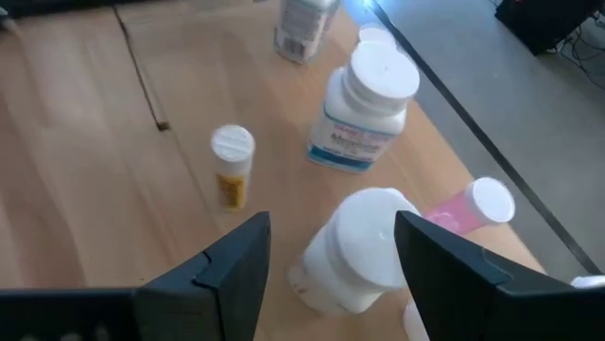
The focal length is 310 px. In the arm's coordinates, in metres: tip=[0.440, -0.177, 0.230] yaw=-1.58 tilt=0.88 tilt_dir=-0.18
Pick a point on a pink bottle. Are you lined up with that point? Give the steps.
Pink bottle: pixel (479, 207)
Where the gripper would land if it went straight down: (298, 267)
Offset right in the picture ~ 0.089 m
Offset up in the picture ~ 0.025 m
Picture right, in the arm's axes = (cos(yaw), sin(yaw)) = (cos(-1.58), sin(-1.58)) = (-0.009, -1.000)
Picture up, in the arm's axes = (-sin(yaw), cos(yaw)) = (1.000, -0.009)
Move = offset right * picture right + offset up * picture up = 0.089 * (-0.009, -1.000) + 0.025 * (1.000, -0.009) = (0.024, -0.089) m
Goal = tip + move = (0.440, -0.177) + (0.024, -0.089) = (0.464, -0.266) m
Distance to move = sqrt(0.024**2 + (-0.089)**2) = 0.092 m
Lined up (within 0.02 m)? 0.092 >= 0.02, so no
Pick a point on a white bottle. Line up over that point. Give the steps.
White bottle: pixel (372, 86)
Where the gripper would land if it went straight down: (298, 267)
Offset right in the picture ~ 0.022 m
Offset up in the picture ~ 0.072 m
Picture right, in the arm's axes = (cos(yaw), sin(yaw)) = (cos(-1.58), sin(-1.58)) = (-0.009, -1.000)
Picture up, in the arm's axes = (-sin(yaw), cos(yaw)) = (1.000, -0.009)
Move = offset right * picture right + offset up * picture up = 0.022 * (-0.009, -1.000) + 0.072 * (1.000, -0.009) = (0.072, -0.023) m
Goal = tip + move = (0.440, -0.177) + (0.072, -0.023) = (0.512, -0.200) m
Distance to move = sqrt(0.072**2 + (-0.023)**2) = 0.076 m
Lined up already (within 0.02 m)? 0.076 >= 0.02, so no
